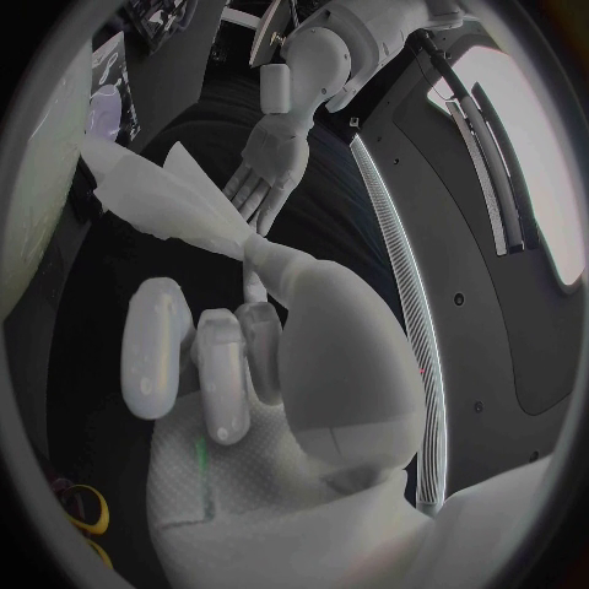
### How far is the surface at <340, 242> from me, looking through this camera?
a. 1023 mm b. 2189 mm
a. 1023 mm

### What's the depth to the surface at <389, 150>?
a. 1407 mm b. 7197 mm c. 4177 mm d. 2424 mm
a. 1407 mm

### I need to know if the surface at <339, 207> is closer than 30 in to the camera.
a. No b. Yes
a. No

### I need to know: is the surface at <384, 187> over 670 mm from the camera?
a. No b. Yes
b. Yes

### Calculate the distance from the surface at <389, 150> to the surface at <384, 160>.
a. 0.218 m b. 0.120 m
b. 0.120 m

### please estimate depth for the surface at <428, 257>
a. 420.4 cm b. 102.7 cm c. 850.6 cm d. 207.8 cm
b. 102.7 cm

